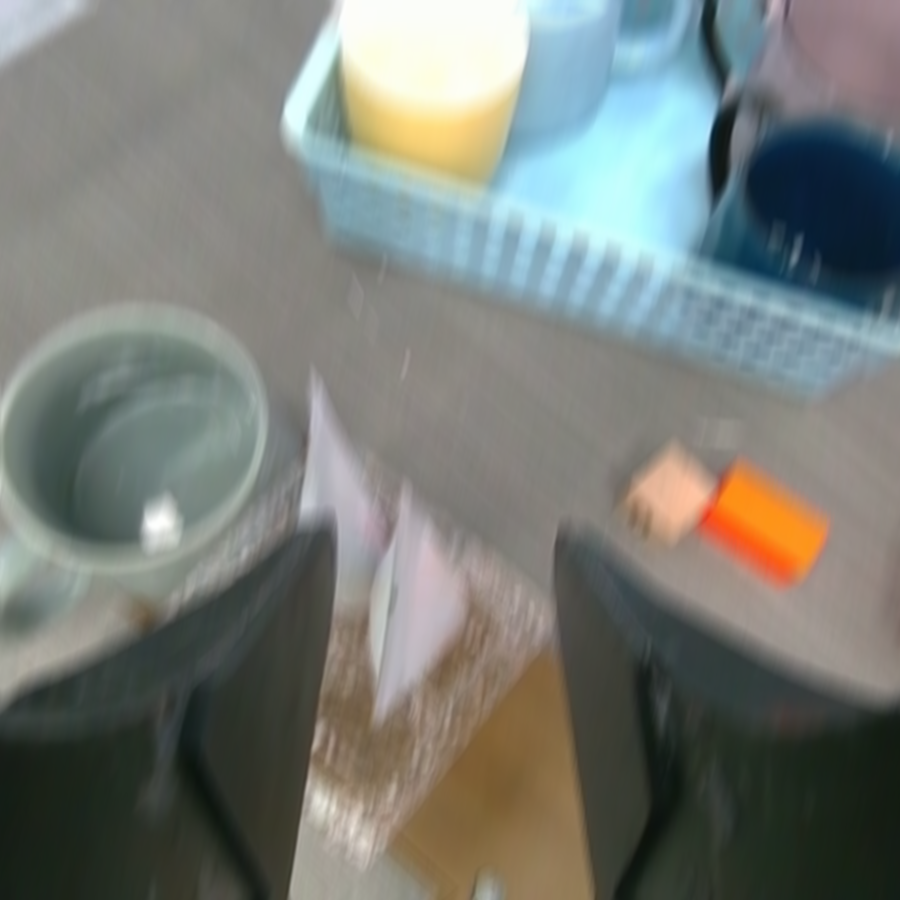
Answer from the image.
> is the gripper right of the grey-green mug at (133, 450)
yep
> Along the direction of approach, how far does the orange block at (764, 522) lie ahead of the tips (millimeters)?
126
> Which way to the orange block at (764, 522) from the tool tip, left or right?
right
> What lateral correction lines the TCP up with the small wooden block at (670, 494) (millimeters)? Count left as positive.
-99
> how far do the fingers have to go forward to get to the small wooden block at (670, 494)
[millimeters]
135
